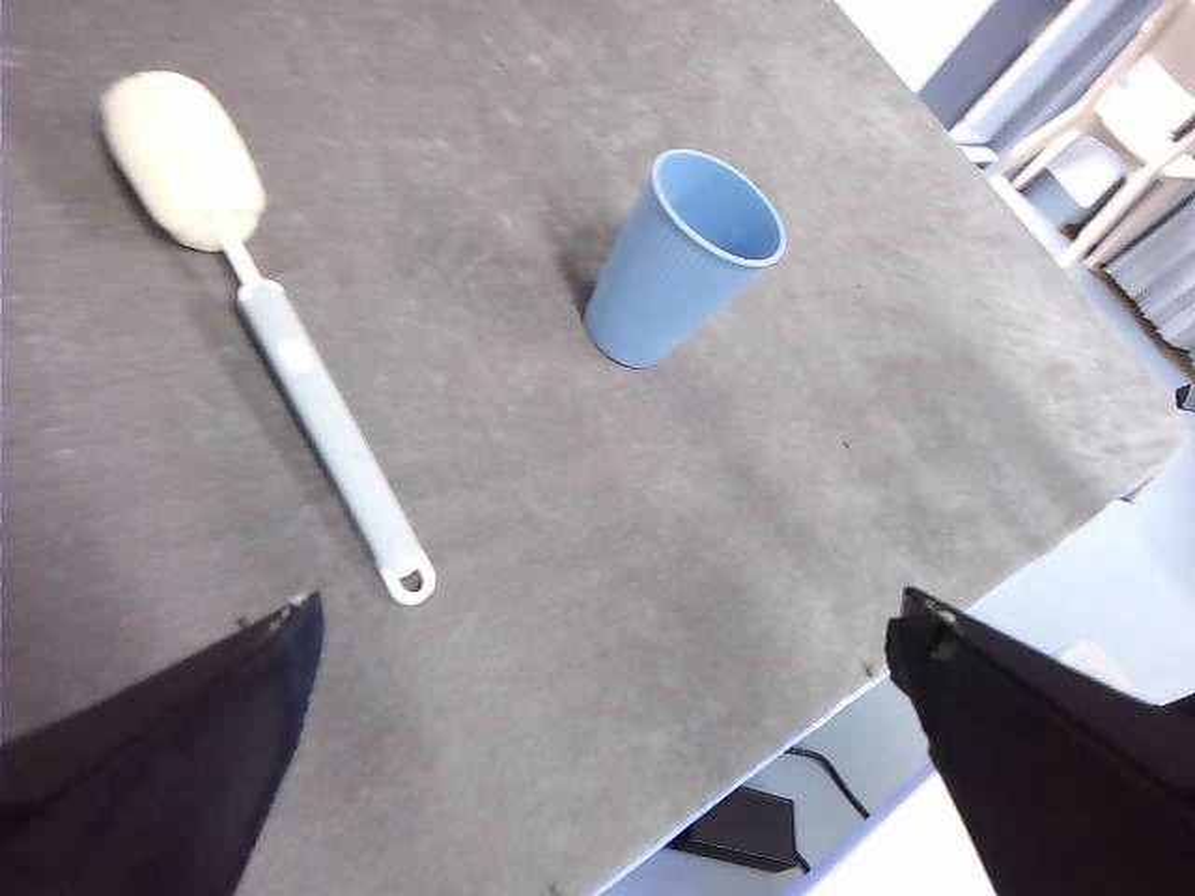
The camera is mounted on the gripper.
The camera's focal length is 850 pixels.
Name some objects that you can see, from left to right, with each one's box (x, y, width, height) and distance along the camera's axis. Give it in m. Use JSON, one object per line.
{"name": "white spatula", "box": [101, 71, 336, 534], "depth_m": 0.378}
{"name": "blue plastic cup", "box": [584, 149, 202, 219], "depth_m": 0.499}

